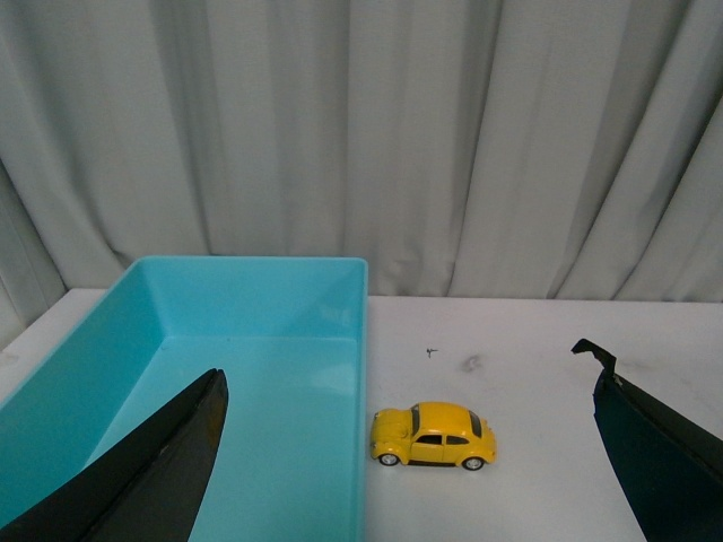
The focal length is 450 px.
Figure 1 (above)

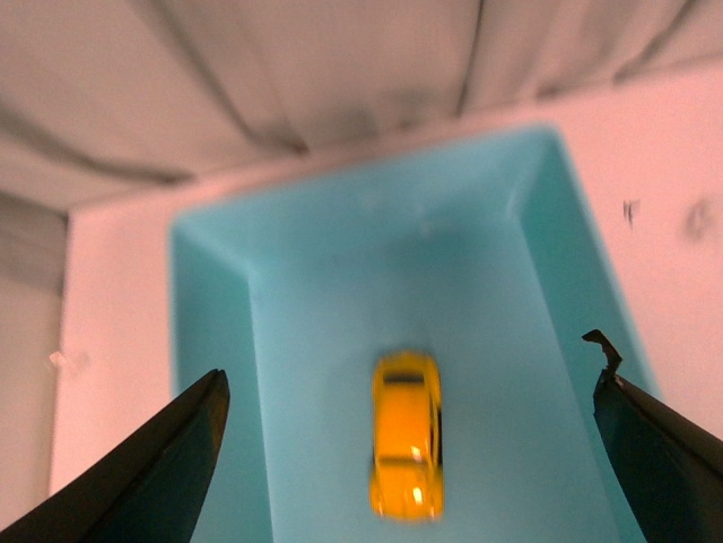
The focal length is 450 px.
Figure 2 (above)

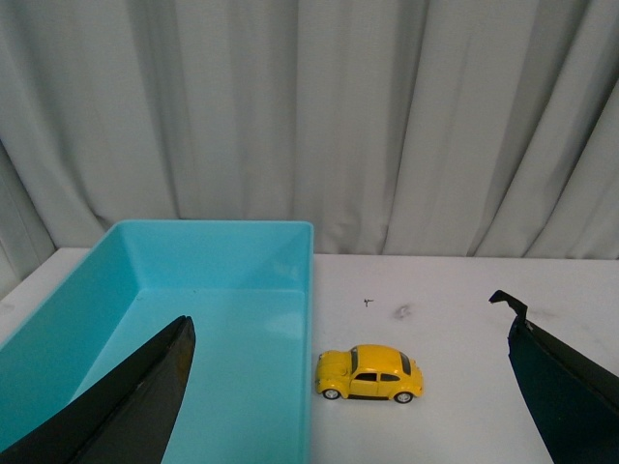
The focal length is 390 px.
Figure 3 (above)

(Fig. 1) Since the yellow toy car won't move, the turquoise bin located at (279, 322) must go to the right in the image to meet it.
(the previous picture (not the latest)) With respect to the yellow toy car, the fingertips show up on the left side of the frame.
